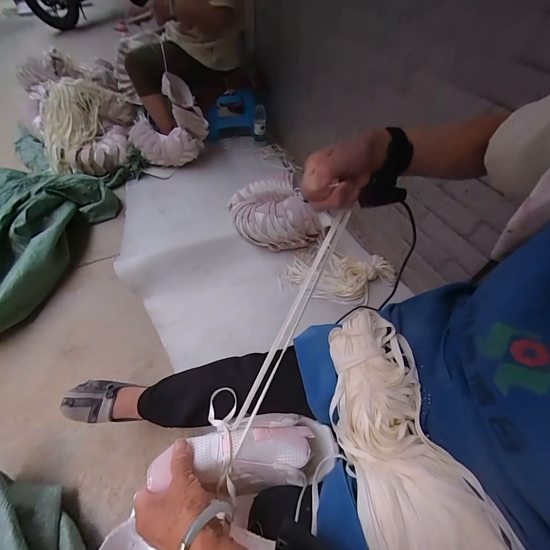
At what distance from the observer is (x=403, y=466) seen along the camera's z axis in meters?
0.32

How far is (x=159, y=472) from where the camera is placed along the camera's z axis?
0.32 metres

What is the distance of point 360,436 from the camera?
346 millimetres

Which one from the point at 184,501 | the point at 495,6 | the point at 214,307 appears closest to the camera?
the point at 184,501

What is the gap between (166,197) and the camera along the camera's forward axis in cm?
130.0

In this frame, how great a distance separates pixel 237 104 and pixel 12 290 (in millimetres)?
1605

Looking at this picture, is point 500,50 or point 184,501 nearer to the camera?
point 184,501

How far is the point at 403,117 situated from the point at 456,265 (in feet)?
2.15

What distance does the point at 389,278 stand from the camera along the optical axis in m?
0.93

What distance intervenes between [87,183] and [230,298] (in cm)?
80.9

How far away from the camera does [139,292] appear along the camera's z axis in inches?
34.33

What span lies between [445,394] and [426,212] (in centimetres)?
57.5

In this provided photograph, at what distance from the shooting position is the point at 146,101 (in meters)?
1.35

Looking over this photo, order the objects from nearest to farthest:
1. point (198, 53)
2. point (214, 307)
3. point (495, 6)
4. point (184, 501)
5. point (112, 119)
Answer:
point (184, 501) → point (495, 6) → point (214, 307) → point (198, 53) → point (112, 119)

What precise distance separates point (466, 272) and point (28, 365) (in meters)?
1.28

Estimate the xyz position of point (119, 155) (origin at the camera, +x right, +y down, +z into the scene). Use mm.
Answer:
(-770, -591, 1317)

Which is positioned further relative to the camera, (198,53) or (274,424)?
(198,53)

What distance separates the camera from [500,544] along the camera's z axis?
10.22 inches

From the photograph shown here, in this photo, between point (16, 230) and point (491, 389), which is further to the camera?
point (16, 230)

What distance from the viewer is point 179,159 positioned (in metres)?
1.35

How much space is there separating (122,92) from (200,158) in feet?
1.66

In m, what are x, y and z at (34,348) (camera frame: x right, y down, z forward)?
(-0.746, 0.227, 0.828)

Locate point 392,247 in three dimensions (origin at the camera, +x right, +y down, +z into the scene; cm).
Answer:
(40.4, -9.6, 91.3)
